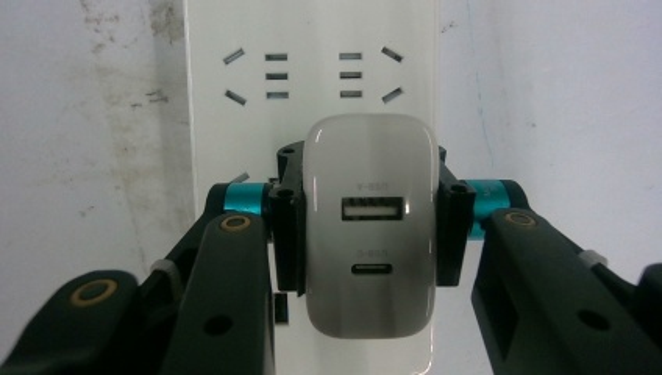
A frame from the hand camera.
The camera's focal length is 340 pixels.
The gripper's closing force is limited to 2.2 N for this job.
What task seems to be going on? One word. Charger-plugging
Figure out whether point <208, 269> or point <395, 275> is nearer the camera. Point <208, 269>.
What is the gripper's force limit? The gripper's closing force is limited to 2.2 N.
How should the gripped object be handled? Hold it firmly by its sides and keep it straight while moving it in line with the slots.
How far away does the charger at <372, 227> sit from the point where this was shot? 8.9cm.
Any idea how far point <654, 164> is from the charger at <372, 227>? 14.1cm.
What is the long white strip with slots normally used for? Supplying power to several plugs
